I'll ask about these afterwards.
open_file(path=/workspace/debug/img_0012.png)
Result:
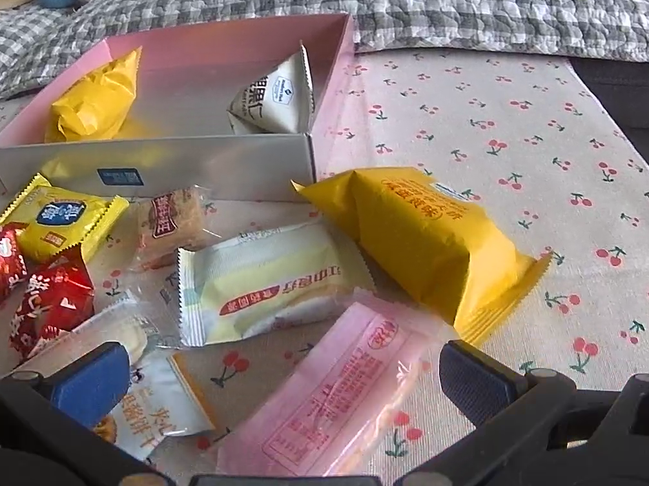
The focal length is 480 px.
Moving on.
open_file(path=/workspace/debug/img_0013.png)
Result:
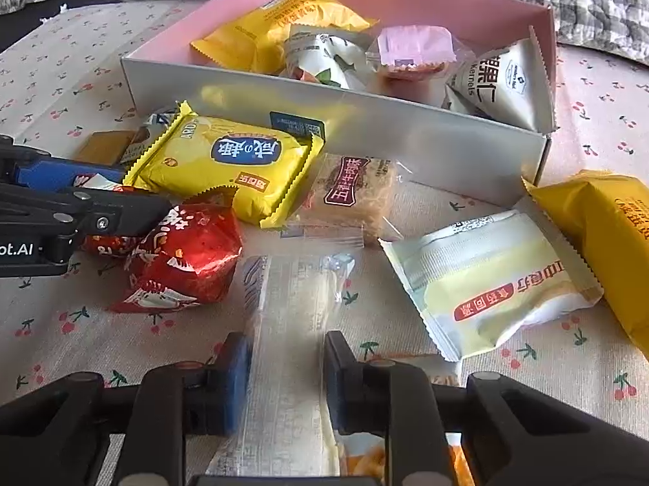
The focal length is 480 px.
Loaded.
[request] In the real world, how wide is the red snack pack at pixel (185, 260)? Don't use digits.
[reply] five centimetres
